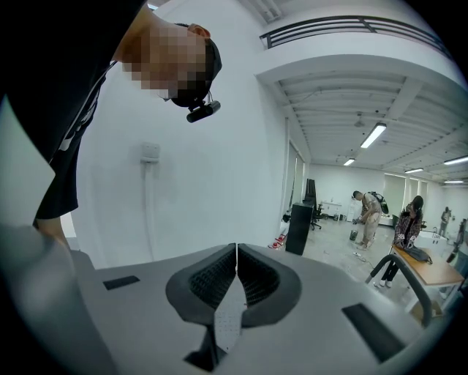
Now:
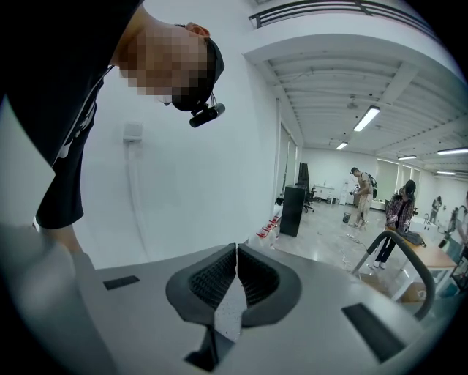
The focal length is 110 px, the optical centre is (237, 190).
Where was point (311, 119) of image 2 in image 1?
[318, 136]
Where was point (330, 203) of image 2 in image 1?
[337, 220]
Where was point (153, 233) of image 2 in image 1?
[163, 249]
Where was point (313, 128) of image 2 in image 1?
[320, 145]
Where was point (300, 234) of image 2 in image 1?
[306, 253]
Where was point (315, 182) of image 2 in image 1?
[322, 198]
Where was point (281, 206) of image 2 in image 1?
[287, 223]
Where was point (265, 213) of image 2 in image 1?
[271, 231]
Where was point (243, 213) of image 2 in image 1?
[250, 232]
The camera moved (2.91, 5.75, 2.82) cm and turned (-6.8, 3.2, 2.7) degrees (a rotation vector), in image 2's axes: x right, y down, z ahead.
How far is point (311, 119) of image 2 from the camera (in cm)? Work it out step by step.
In image 1: (318, 136)
Lens distortion: too large to triangulate
Depth by eye ≈ 239.2 cm
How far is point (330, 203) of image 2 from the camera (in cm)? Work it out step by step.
In image 1: (337, 220)
Lens distortion: too large to triangulate
Depth by eye ≈ 427.7 cm
